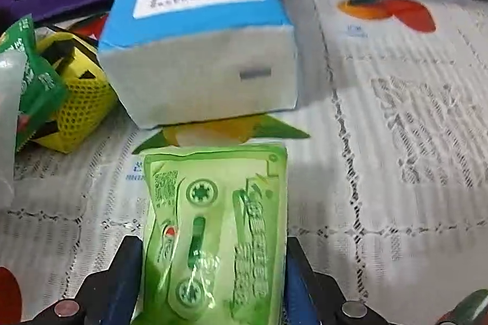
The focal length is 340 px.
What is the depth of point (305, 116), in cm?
16.8
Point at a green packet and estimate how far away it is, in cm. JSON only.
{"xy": [214, 235], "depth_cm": 10.2}
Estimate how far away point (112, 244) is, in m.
0.14
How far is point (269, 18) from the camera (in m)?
0.13
